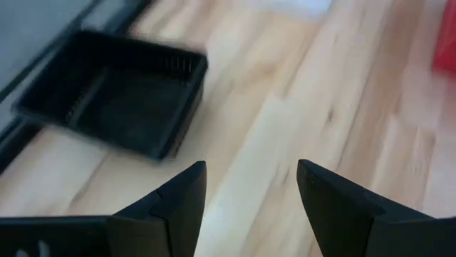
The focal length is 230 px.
- From the tips of the fingers, how far is it to the black basket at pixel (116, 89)? Answer in inches.
- About 9.5 inches
